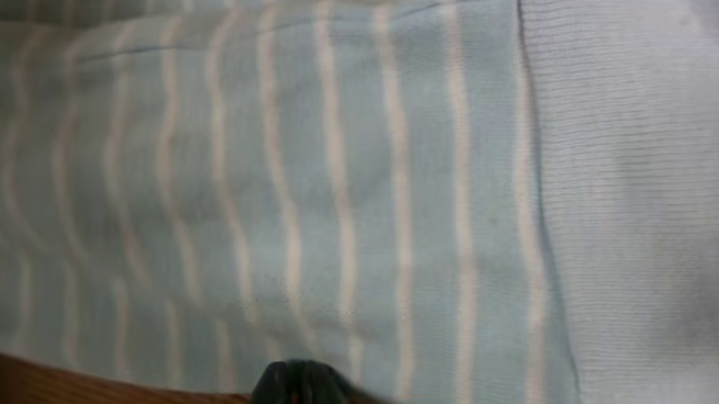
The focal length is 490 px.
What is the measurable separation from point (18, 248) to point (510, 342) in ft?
0.348

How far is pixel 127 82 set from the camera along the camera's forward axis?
0.326 feet

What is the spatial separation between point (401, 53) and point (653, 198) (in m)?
0.049

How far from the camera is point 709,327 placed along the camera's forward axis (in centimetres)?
8.8

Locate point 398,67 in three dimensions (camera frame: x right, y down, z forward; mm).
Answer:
(7, -25, 93)

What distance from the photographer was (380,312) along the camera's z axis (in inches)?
3.68

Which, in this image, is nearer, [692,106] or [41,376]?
[692,106]

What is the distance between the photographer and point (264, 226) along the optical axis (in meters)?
0.096

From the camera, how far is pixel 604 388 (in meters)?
0.091

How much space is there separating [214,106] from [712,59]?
87 mm

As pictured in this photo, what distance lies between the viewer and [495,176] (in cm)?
9.1

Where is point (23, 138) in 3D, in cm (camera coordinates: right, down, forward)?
(-7.5, -1.4, 10.1)

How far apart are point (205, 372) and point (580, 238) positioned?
0.254 feet

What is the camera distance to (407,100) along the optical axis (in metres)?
0.093

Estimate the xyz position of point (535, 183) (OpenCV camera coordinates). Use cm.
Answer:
(3.0, -0.3, 9.0)

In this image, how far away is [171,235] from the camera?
0.324ft

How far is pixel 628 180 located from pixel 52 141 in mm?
114

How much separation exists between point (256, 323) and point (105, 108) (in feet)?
0.184

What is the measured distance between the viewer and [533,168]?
0.090m
